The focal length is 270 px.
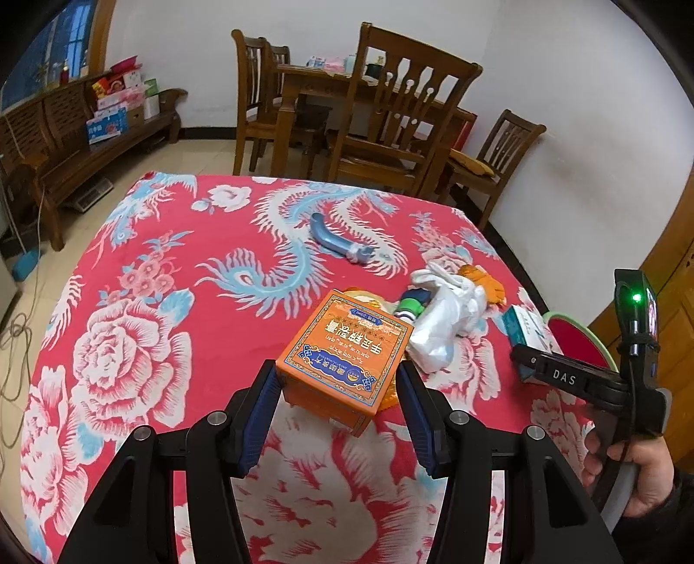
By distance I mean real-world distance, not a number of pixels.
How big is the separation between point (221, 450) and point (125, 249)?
0.838 feet

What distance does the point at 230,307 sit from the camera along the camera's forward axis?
0.199 metres

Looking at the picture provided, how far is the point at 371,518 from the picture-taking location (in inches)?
4.67

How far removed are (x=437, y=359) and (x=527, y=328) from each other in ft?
0.508

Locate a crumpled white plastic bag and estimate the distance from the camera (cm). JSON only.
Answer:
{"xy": [442, 321], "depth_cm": 18.9}

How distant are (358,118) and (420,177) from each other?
1.107ft

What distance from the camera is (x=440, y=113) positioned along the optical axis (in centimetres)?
75.7

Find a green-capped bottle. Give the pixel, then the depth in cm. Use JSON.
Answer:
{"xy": [410, 306], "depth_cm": 22.0}

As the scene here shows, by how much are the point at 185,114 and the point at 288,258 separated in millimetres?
2583

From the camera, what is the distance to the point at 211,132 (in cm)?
190.7

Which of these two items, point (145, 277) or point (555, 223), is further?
point (555, 223)

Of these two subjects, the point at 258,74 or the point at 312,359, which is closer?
the point at 312,359

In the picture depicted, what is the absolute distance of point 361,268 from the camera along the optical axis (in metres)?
0.269

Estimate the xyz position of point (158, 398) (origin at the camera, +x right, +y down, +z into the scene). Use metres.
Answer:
(-0.119, 0.066, 0.136)

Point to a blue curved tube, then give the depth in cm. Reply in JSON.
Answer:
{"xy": [336, 239], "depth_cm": 27.2}

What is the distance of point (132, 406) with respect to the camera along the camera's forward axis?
0.125m

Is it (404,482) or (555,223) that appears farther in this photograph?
(555,223)

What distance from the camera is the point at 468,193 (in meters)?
1.817

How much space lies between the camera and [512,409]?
0.625 ft

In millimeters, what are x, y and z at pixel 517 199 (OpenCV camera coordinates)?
(1110, -611, 1339)

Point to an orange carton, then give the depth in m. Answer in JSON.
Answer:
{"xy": [347, 352], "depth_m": 0.110}
